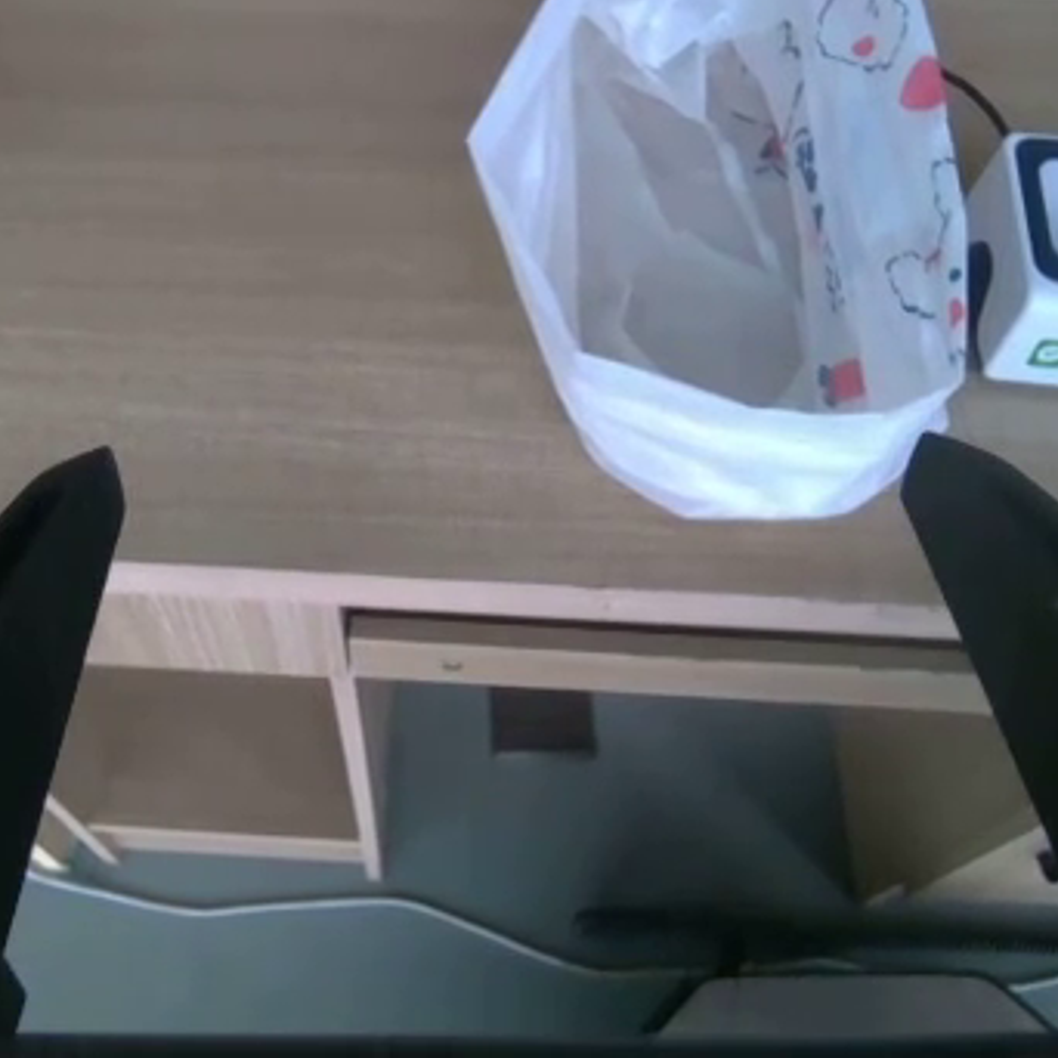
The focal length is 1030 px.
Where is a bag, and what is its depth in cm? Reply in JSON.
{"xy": [725, 255], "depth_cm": 52.2}
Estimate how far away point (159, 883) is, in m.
1.023
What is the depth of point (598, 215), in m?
0.511
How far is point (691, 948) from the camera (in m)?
0.990
